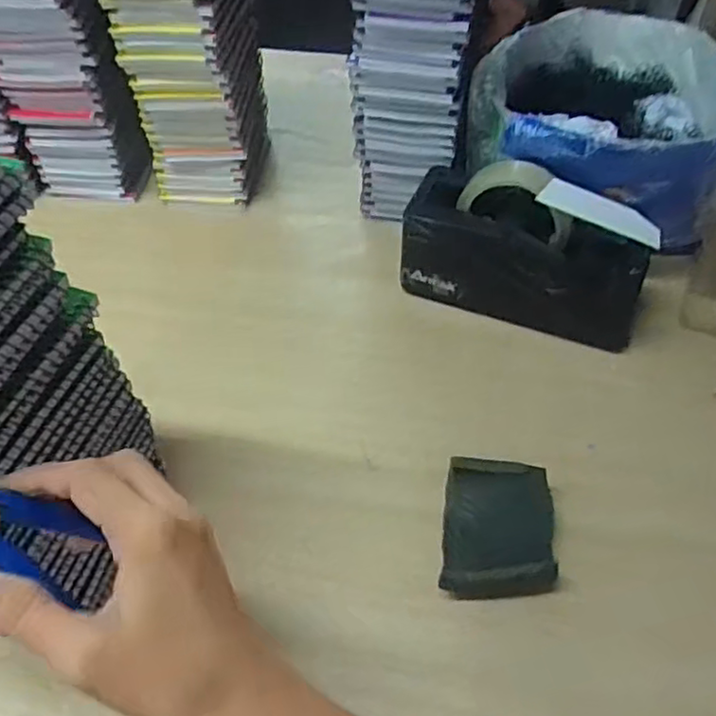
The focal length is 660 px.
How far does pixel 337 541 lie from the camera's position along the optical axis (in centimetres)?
46.6

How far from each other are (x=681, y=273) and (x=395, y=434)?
31.4 cm

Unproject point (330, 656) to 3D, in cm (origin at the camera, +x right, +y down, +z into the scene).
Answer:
(-1.8, 19.1, 42.2)

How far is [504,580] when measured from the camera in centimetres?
42.0

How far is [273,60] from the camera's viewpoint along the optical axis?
89.4 cm

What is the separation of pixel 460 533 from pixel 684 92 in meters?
0.516

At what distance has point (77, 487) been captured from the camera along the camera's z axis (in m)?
0.267

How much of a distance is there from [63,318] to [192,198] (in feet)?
1.300

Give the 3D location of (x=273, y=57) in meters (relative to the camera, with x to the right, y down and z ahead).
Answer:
(-0.113, -0.403, 0.893)

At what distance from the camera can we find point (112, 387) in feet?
1.323

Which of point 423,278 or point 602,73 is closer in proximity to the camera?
point 423,278

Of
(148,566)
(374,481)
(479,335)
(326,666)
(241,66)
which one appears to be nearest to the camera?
(148,566)

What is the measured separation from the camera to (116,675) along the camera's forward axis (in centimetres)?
23.6

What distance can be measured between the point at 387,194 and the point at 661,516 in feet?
1.258

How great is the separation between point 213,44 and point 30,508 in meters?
0.450

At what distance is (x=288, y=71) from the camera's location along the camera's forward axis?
2.925 ft

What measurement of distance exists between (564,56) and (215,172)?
37.8cm

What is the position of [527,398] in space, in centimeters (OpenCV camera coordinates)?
(14.0, 3.3, 54.5)

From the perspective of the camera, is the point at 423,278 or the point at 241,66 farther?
the point at 241,66

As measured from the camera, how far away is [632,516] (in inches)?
18.63

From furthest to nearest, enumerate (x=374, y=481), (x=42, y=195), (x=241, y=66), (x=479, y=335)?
(x=42, y=195) > (x=241, y=66) > (x=479, y=335) > (x=374, y=481)

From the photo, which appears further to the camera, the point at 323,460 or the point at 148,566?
the point at 323,460

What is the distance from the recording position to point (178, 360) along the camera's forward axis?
0.562 meters
